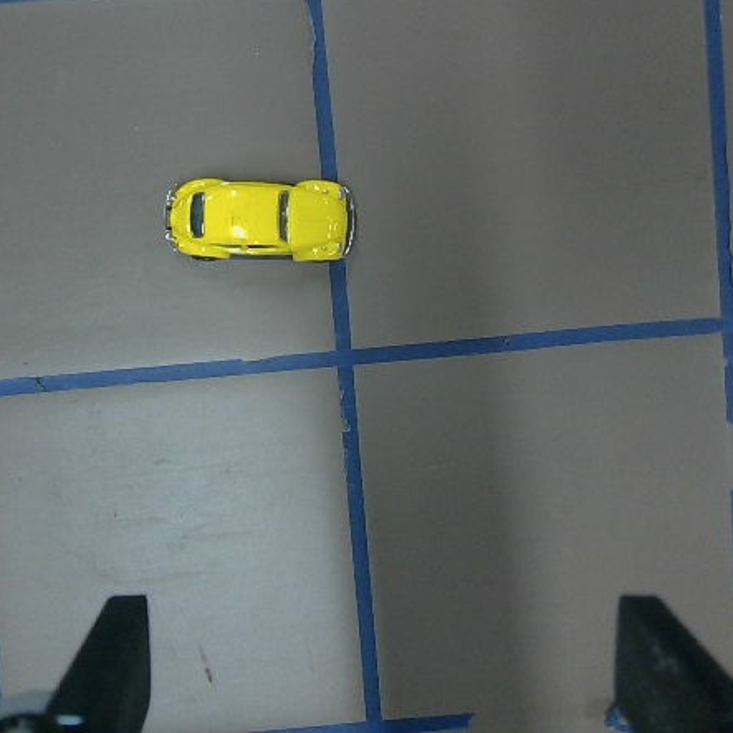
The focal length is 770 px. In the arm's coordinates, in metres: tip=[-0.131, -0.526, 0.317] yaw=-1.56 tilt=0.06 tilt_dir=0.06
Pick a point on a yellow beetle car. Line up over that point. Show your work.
Yellow beetle car: pixel (219, 219)
Spot straight below the gripper: (339, 407)
Error right in the picture ≈ -0.071 m
Error up in the picture ≈ 0.115 m
Picture right, in the arm's axes = (cos(yaw), sin(yaw)) = (cos(-1.56), sin(-1.56)) = (0.011, -1.000)
Picture up, in the arm's axes = (-sin(yaw), cos(yaw)) = (1.000, 0.011)
Move = error right × picture right + error up × picture up = -0.071 × (0.011, -1.000) + 0.115 × (1.000, 0.011) = (0.114, 0.072) m
Target = tip + move = (-0.131, -0.526) + (0.114, 0.072) = (-0.017, -0.454) m
Length of the move = √(0.114² + 0.072²) = 0.135 m
Lined up to begin with (within 0.02 m)? 0.135 ≥ 0.02, so no
